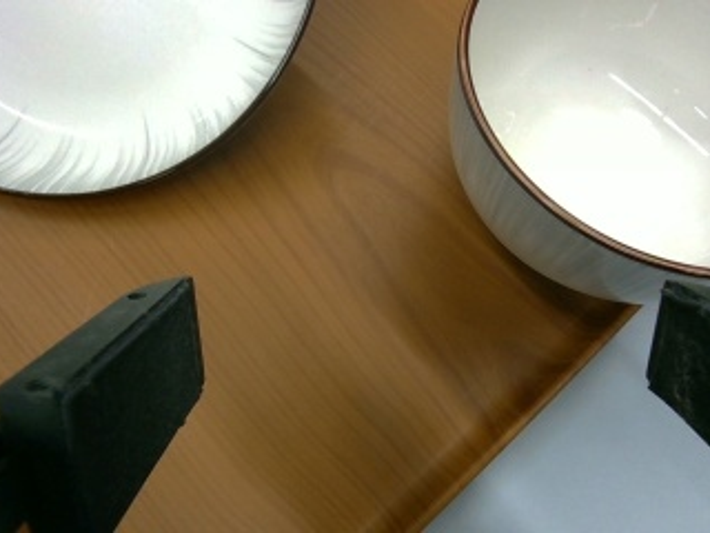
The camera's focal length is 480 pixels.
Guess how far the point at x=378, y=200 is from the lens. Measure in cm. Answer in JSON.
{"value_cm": 17.6}

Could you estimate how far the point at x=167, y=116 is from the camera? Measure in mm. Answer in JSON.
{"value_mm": 181}

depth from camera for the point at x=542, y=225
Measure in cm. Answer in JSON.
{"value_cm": 11.1}

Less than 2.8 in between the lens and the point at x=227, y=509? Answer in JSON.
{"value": false}

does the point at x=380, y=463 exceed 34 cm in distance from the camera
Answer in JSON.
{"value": false}

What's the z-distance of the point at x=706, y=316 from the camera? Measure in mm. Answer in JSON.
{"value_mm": 75}

